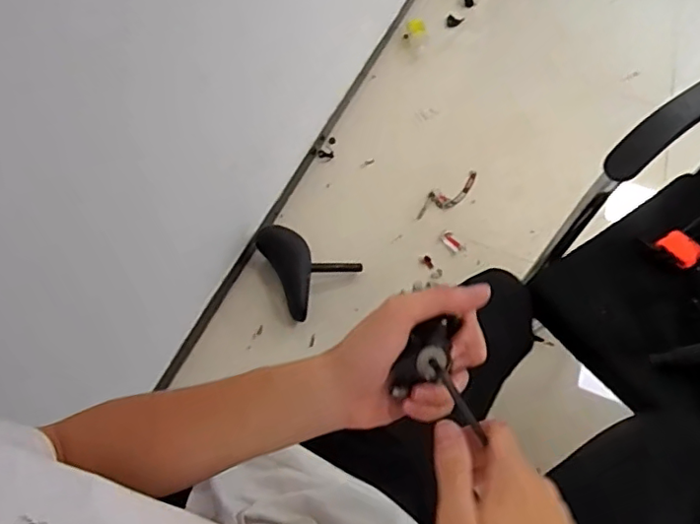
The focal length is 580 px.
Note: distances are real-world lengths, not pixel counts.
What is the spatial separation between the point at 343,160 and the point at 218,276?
0.524 metres

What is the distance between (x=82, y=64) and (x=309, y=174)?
2.501 feet

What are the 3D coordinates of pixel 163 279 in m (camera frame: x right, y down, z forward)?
(-0.366, 0.034, 1.131)

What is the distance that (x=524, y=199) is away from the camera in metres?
1.543

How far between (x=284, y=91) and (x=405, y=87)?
0.525 meters

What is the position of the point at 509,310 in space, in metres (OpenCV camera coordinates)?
(0.218, 0.067, 0.793)

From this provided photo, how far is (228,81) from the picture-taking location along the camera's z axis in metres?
1.074

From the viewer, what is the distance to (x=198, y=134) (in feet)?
3.400

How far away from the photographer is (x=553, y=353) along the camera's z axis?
121.1 centimetres

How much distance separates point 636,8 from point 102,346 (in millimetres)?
2183

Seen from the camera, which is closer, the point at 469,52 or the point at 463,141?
the point at 463,141

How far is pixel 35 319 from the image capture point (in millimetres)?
1062

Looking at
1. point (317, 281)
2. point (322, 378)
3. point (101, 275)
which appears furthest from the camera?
point (317, 281)

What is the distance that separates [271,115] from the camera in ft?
4.287

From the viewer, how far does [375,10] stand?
170.8 centimetres

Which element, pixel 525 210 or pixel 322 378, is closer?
pixel 322 378

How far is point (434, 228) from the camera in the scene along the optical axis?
57.30 inches

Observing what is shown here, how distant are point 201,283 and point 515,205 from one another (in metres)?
0.828

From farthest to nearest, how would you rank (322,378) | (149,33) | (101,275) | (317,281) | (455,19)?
(455,19), (317,281), (101,275), (149,33), (322,378)

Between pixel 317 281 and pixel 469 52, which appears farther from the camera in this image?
pixel 469 52

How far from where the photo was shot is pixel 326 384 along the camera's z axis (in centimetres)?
38.7

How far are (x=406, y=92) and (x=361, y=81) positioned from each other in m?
0.147

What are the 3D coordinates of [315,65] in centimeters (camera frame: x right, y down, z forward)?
(-8.8, -51.0, 149.8)
